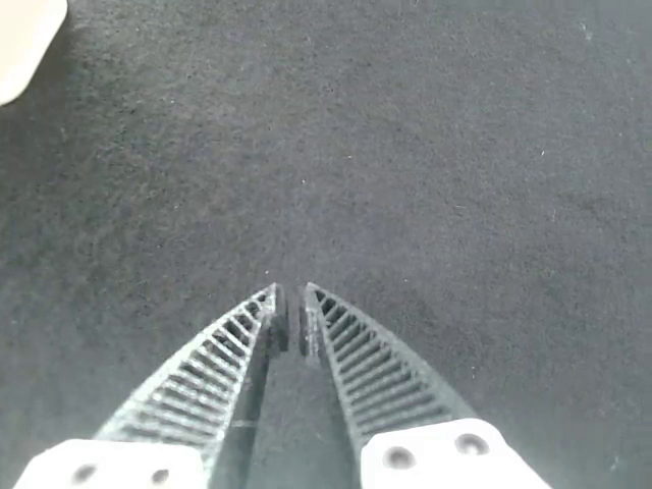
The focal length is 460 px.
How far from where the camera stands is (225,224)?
18.5cm

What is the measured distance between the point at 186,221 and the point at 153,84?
2.60 inches

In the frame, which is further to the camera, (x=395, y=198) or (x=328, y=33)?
(x=328, y=33)

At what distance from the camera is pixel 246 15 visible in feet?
0.727

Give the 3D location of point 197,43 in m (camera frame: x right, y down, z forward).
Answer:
(-0.056, -0.089, 0.212)

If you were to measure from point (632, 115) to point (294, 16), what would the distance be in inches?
7.10

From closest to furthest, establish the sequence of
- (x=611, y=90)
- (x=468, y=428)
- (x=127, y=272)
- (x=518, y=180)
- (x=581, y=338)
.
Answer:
(x=468, y=428) → (x=127, y=272) → (x=581, y=338) → (x=518, y=180) → (x=611, y=90)

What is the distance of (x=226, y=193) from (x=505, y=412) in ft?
0.454

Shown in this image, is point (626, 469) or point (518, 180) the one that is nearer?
point (626, 469)

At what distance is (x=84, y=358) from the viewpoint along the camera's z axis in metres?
0.160

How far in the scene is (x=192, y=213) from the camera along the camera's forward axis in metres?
0.184

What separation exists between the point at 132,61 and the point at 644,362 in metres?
0.253

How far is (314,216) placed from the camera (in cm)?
19.2

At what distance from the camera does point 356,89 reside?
21.8cm

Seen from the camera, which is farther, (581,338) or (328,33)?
(328,33)

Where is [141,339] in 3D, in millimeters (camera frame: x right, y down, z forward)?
(-64, 36, 165)

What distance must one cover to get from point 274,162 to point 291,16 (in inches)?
3.18

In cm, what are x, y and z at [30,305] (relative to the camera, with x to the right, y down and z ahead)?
(-10.2, 2.4, 16.3)

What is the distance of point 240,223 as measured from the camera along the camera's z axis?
0.609 ft

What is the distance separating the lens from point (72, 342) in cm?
16.1

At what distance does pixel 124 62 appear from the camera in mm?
202

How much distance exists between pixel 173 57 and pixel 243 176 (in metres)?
0.066

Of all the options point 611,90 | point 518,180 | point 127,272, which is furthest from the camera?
point 611,90
